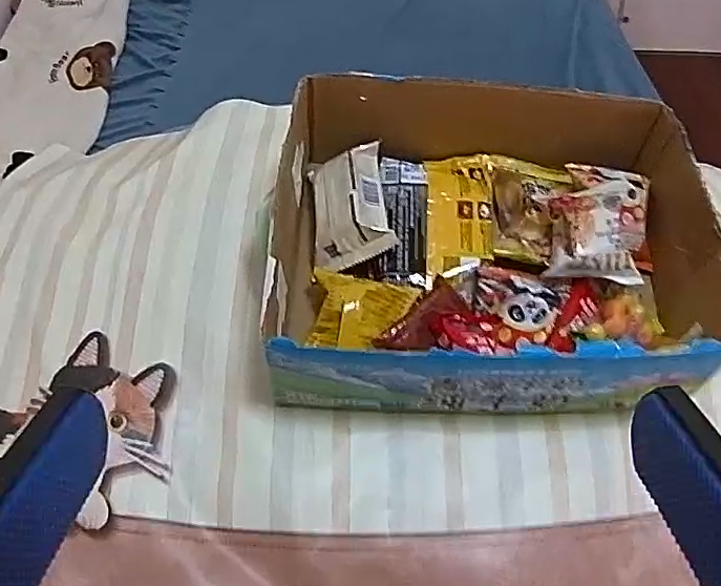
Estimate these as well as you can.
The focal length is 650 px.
depth to the open cardboard box at column 713, row 224:
444 mm
true distance the cream striped cover at column 150, row 287 to the spot at column 264, row 77:
865 mm
depth to the bear-print pillow at column 24, row 75:
1151 mm
3D distance between the bear-print pillow at column 24, row 75 and the open cardboard box at column 713, row 224:
1264 mm
depth reading for the cream striped cover at column 150, row 287:
507 mm
the spot at column 41, row 457 camera distance:
88 mm
nearest pick (the spot at column 154, row 576, the spot at column 135, row 15):
the spot at column 154, row 576
